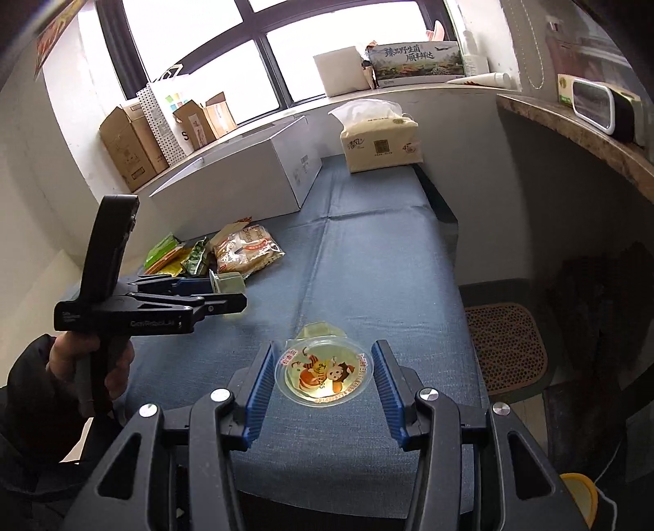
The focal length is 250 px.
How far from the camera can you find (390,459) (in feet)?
0.378

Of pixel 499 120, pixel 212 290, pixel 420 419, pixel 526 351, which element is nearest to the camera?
pixel 420 419

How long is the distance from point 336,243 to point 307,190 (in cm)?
17.3

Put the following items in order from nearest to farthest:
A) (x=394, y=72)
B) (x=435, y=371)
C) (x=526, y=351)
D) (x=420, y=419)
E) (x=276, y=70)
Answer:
(x=420, y=419) → (x=435, y=371) → (x=394, y=72) → (x=526, y=351) → (x=276, y=70)

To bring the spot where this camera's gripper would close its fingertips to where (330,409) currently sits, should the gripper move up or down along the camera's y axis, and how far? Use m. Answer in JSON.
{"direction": "down", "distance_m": 0.047}

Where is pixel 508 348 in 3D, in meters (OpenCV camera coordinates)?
(0.608, 0.213, 0.635)

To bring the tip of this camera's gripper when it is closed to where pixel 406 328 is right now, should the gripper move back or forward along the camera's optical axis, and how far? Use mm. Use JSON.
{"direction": "forward", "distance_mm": 47}

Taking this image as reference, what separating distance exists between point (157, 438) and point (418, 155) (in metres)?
0.460

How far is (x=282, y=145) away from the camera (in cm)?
32.1

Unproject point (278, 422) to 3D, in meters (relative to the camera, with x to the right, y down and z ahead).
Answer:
(-0.030, 0.096, 0.152)

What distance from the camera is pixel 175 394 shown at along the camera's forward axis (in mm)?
192

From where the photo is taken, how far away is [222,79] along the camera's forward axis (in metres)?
0.813

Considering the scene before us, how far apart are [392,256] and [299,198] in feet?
0.639

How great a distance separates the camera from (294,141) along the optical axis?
365mm

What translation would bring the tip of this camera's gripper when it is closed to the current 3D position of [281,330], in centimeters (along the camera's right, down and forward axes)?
(-3.6, 0.5, 8.4)

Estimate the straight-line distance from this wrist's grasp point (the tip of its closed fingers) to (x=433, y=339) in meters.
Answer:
0.085

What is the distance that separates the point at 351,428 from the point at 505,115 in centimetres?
64.9

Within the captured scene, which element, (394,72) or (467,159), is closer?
(467,159)

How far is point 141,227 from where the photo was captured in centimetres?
77.1

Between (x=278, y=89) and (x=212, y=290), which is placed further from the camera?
(x=278, y=89)

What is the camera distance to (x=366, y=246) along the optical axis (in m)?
0.257

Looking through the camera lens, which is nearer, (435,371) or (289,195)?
(435,371)

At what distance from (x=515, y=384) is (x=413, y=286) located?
68.3cm

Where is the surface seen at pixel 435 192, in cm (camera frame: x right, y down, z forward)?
(27.6, -22.0, 54.2)

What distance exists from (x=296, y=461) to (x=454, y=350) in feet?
0.418

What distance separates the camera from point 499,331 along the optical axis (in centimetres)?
68.9

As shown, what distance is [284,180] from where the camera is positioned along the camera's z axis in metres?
0.333
